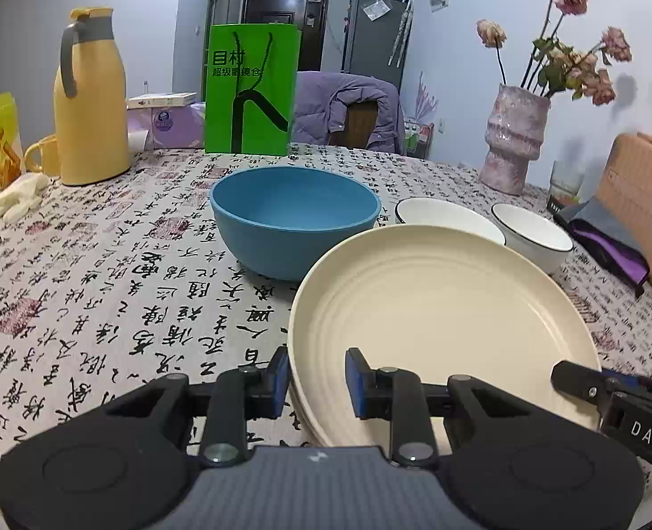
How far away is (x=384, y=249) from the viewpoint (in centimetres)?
22.6

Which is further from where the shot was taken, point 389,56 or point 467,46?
point 389,56

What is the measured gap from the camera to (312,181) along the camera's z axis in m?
0.357

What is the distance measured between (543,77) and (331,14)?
460.6 centimetres

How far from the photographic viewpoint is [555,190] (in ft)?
2.147

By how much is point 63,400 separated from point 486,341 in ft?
0.937

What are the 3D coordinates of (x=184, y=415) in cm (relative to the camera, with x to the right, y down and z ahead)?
(-4.1, 4.3, 8.3)

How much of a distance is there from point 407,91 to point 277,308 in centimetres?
297.9

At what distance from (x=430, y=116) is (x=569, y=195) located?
1.712 meters

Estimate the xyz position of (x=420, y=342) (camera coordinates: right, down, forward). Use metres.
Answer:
(0.057, 0.047, 0.193)

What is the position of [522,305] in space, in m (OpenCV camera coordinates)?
(0.142, 0.029, 0.210)

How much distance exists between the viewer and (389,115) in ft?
3.957

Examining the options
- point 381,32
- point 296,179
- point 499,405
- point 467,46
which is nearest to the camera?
point 499,405

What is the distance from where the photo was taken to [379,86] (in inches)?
48.09

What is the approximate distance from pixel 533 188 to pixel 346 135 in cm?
76.3

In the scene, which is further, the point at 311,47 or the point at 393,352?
the point at 311,47

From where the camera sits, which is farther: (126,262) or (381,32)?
(381,32)

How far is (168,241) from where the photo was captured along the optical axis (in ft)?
1.108

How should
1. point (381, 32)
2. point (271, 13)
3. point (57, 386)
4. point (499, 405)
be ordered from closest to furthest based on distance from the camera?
point (499, 405) → point (57, 386) → point (381, 32) → point (271, 13)

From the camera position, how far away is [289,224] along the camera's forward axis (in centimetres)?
36.5

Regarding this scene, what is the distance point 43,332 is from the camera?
20.0 cm

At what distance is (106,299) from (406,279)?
0.250 meters

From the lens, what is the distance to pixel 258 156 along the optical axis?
64.7cm
